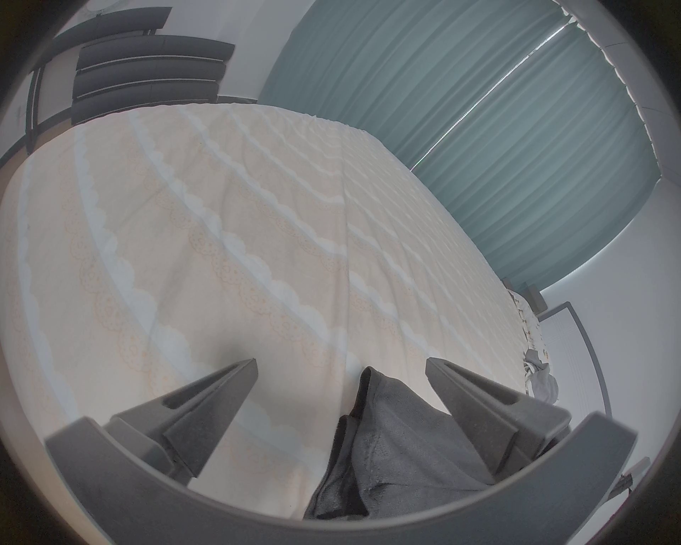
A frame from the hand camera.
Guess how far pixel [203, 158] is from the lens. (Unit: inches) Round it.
~6 inches
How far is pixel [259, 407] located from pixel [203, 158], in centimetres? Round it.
~24 centimetres
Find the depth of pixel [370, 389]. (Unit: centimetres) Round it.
~13 centimetres
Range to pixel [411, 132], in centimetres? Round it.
~112 centimetres
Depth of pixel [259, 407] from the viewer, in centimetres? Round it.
~9 centimetres
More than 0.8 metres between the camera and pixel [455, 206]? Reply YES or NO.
YES
